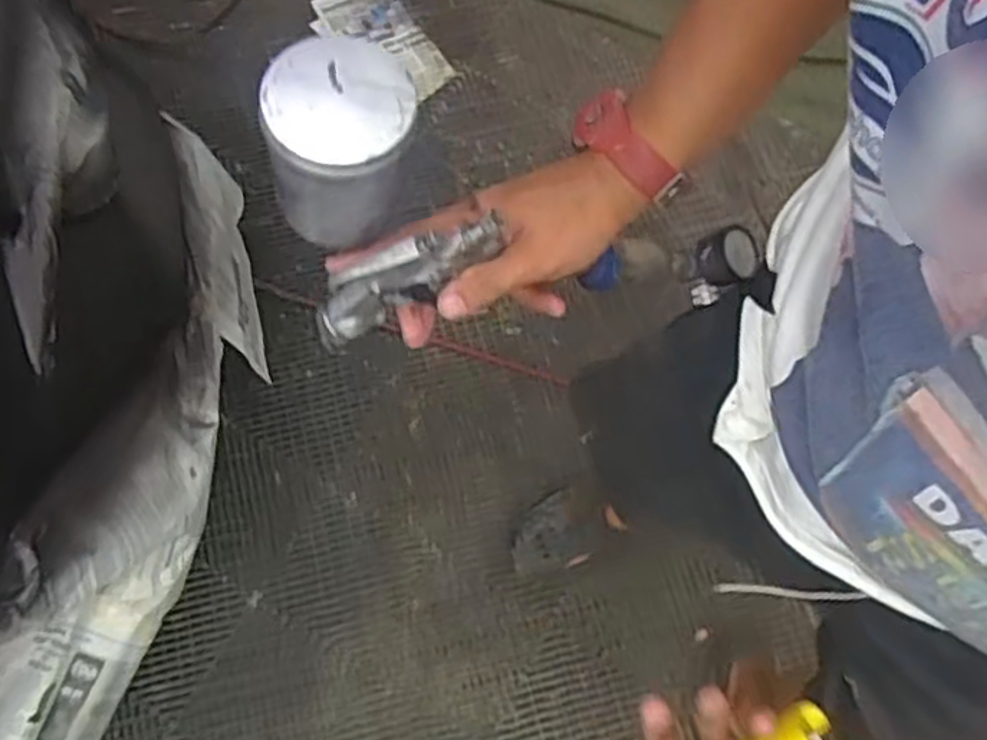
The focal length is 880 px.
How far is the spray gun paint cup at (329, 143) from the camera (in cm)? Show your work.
Opposite edges: (336, 34), (336, 251)
Real span: about 11.7 cm
Span in the image = 251 - 34 = 217 px
Distance from the camera = focal length * real span / span in the image = 880 * 11.7 / 217 = 47.4 cm
